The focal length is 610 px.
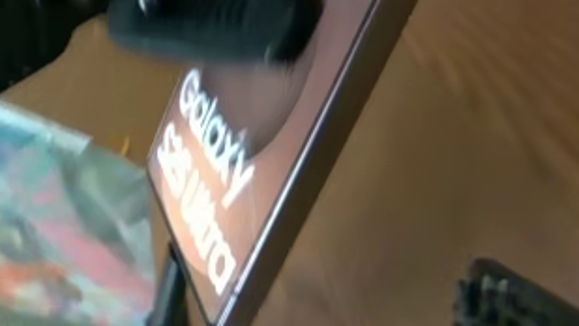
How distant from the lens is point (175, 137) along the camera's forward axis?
0.170 m

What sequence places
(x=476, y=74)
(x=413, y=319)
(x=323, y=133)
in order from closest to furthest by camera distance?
(x=323, y=133)
(x=413, y=319)
(x=476, y=74)

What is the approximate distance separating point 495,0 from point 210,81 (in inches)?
14.69

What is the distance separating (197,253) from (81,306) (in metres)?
1.164

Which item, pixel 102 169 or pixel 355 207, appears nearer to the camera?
pixel 355 207

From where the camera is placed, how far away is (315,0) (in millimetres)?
122

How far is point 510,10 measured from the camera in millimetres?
455

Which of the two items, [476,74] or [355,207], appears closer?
[476,74]

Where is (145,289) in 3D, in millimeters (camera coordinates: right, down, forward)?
(-291, 253, 1217)

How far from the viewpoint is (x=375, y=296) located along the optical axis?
466 millimetres

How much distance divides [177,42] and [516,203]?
0.297 meters

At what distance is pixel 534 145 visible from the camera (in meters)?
0.398

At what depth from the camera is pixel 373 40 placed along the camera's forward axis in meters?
0.111

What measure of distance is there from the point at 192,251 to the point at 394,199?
13.94 inches

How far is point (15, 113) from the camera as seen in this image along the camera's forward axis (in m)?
0.962

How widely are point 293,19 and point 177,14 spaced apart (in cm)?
4.9

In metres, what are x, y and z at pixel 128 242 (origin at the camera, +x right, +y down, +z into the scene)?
(-0.310, 0.152, 1.150)

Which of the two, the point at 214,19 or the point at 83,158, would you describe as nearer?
the point at 214,19

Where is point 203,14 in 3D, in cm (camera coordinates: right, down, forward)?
(-2.2, -3.7, 14.9)

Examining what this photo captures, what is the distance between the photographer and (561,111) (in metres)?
0.391

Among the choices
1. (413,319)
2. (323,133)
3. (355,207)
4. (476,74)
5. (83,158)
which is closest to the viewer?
(323,133)

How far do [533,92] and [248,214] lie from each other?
33.2 centimetres

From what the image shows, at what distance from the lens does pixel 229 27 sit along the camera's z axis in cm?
13.9
